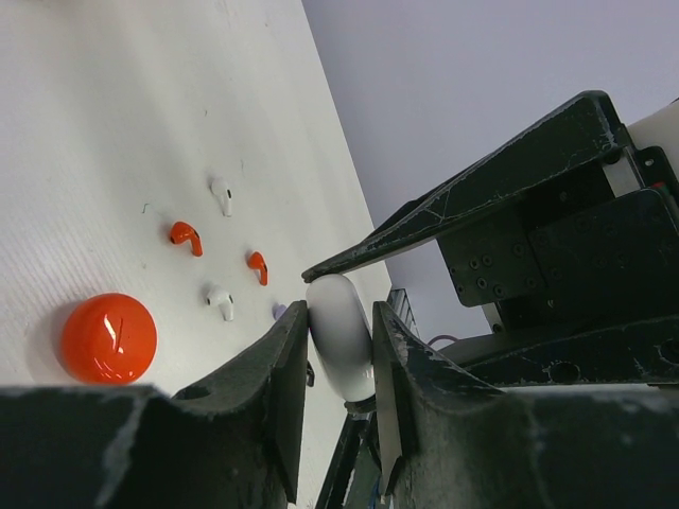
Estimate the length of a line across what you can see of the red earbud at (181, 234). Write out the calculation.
Physical span ≈ 2.4 cm
Edges: (172, 228), (200, 245)
Span in pixels = √((200 - 172)² + (245 - 228)²) = 33 px
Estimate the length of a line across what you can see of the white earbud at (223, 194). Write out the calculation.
Physical span ≈ 3.1 cm
Edges: (215, 178), (232, 212)
Span in pixels = √((232 - 215)² + (212 - 178)²) = 38 px
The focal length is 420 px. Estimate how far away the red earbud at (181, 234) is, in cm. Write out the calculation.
Depth = focal length · physical span / span in pixels = 420 · 2.4 / 33 = 30.5 cm
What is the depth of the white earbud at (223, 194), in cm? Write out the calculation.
Depth = focal length · physical span / span in pixels = 420 · 3.1 / 38 = 34.3 cm
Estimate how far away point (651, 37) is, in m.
0.62
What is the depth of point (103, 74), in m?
0.26
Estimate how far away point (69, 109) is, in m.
0.23
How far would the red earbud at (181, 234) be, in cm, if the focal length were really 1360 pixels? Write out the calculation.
Depth = focal length · physical span / span in pixels = 1360 · 2.4 / 33 = 98.9 cm
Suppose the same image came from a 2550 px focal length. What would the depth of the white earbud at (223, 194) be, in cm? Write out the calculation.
Depth = focal length · physical span / span in pixels = 2550 · 3.1 / 38 = 208.0 cm
